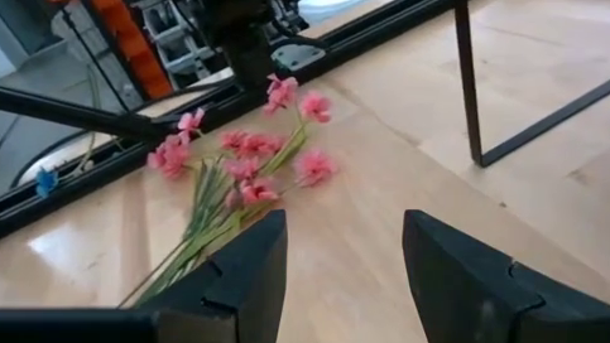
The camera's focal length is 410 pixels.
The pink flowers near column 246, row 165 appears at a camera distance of 344 millimetres.
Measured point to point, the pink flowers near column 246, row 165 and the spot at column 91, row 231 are 179 millimetres apart.
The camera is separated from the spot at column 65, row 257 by 377 millimetres.
